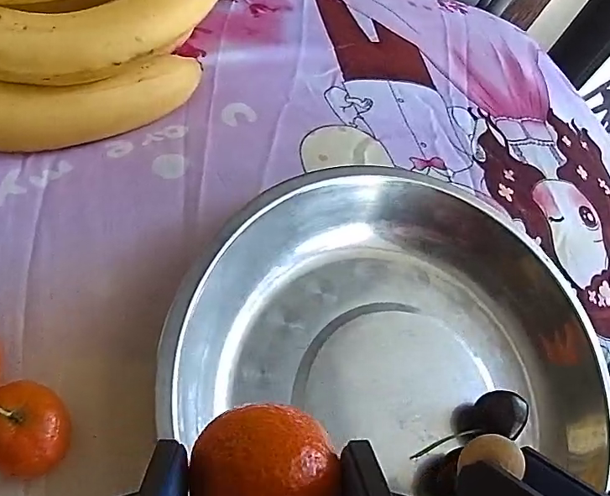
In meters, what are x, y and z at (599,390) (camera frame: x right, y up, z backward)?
(0.162, -0.071, -0.240)

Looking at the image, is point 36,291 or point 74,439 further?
point 36,291

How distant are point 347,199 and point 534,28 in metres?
0.760

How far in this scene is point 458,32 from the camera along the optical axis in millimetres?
431

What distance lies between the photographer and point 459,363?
0.832ft

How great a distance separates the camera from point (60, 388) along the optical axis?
184 millimetres

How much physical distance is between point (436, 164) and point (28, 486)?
282mm

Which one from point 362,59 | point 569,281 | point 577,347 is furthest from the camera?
point 362,59

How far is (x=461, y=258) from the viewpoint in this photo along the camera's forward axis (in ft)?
0.908

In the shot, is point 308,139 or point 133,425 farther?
point 308,139

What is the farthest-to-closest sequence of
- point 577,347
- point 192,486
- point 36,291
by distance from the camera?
point 577,347 > point 36,291 > point 192,486

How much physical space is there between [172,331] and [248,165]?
0.377ft

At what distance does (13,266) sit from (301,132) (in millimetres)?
173

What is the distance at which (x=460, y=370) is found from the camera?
25.2cm

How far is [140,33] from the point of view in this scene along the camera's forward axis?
0.230 m

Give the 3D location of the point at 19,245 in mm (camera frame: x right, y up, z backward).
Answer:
(-128, 5, -208)

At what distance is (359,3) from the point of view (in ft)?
1.331

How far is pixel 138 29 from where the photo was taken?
229mm

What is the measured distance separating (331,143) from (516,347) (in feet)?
0.511

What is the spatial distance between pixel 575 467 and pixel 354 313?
147mm

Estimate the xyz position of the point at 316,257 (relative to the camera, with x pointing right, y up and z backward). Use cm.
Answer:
(0.6, -0.4, -25.1)

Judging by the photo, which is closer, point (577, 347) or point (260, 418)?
point (260, 418)

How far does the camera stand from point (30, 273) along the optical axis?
20.3cm
